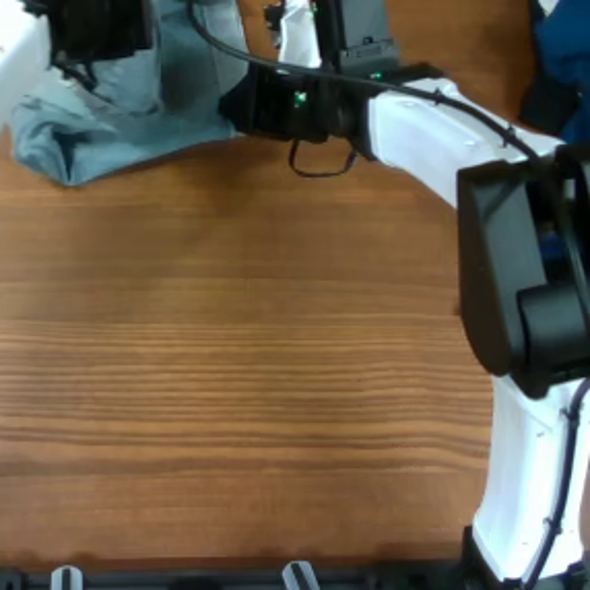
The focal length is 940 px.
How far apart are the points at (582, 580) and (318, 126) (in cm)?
42.3
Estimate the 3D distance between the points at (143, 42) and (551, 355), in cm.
40.8
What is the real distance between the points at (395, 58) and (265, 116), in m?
0.138
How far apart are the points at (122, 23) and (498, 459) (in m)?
0.444
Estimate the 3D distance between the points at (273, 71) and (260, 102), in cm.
3.3
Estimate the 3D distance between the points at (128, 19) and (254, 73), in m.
0.148
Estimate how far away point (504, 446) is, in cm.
62.8
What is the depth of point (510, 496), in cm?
63.8
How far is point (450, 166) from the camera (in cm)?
62.0
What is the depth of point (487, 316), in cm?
55.7
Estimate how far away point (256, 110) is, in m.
0.869
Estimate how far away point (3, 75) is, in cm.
57.7
